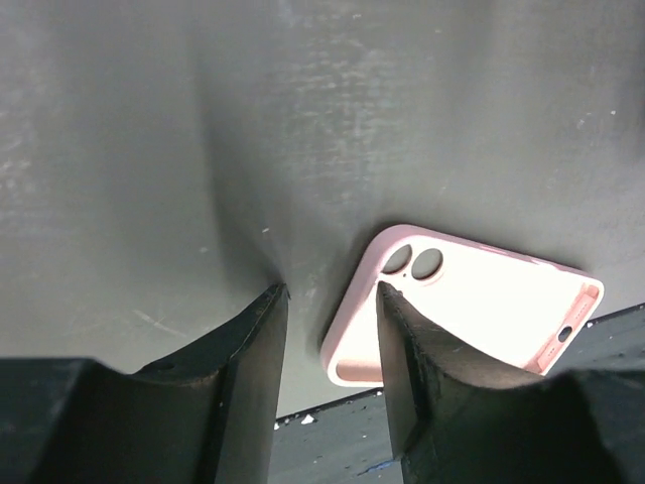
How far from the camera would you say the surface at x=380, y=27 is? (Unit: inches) It's about 4.5 inches away.
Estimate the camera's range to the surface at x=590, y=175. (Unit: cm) Around 17.9 centimeters.
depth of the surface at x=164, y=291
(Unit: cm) The depth is 13.4 centimeters.
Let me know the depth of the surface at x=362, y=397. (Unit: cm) Close to 20.1 centimeters.
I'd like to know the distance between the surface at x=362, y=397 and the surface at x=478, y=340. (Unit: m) It comes to 0.070 meters.
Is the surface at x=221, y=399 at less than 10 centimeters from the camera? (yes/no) yes
